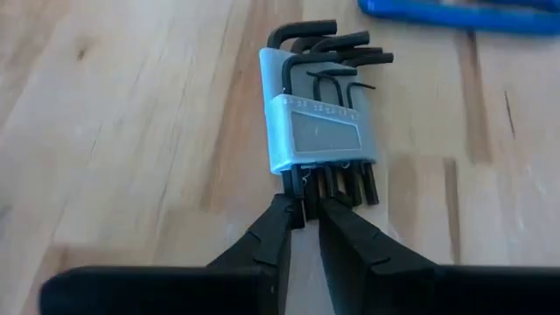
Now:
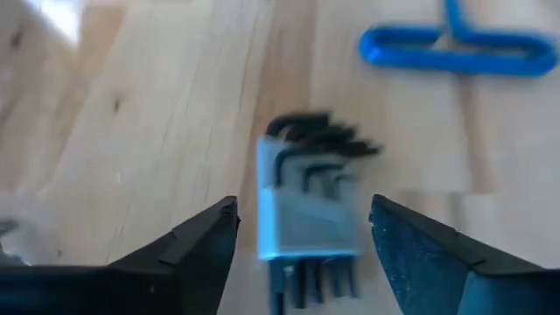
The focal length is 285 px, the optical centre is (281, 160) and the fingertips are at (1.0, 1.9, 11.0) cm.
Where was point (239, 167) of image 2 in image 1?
[213, 126]
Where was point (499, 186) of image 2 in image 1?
[499, 154]
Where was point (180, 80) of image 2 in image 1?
[155, 28]
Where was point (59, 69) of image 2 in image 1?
[17, 13]
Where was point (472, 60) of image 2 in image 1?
[478, 16]
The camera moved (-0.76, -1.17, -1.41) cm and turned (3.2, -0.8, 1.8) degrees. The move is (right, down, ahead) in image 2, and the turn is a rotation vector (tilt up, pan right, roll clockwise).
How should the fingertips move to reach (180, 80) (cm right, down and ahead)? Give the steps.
Match in image 1: (155, 28)
Lens distortion: small
Corrected for the turn = (155, 28) rotated by (-3.2, 0.8, -1.8) degrees = (159, 51)
Shift in y = 51 - 80 = -29 px
Pixels from centre = 51 - 160 = -109 px
Depth = (focal length * move down - pixels from centre * move ahead) / shift = (285 * (-1.17) - (-109) * (-1.41)) / (-29) = (-333.45 - 153.69) / (-29) = -487.14 / (-29) = 16.8 cm
Right of the camera = (x - centre x) * depth / focal length = (180 - 281) * 16.8 / 285 = -6.0 cm
Down from the camera = (y - centre y) * depth / focal length = (80 - 160) * 16.8 / 285 = -4.7 cm
Offset = (right, down, depth) - fingertips = (-6.0, -4.7, 16.8) - (1.0, 1.9, 11.0) = (-7.0, -6.6, 5.8) cm
Would the fingertips close on that exact spot? no
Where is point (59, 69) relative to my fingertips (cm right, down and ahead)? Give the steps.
Match in image 1: (17, 13)
Lens distortion: small
Corrected for the turn = (17, 13) rotated by (-3.2, 0.8, -1.8) degrees = (27, 42)
Shift in x = 27 - 59 = -32 px
Pixels from centre = 27 - 281 = -254 px
Depth = (focal length * move right - pixels from centre * move ahead) / shift = (285 * (-0.76) - (-254) * (-1.41)) / (-32) = (-216.6 - 358.14) / (-32) = -574.74 / (-32) = 18.0 cm
Right of the camera ~ -14.3 cm
Down from the camera ~ -5.8 cm
Offset = (right, down, depth) - fingertips = (-14.3, -5.8, 18.0) - (1.0, 1.9, 11.0) = (-15.3, -7.7, 7.0) cm
Would the fingertips close on that exact spot? no
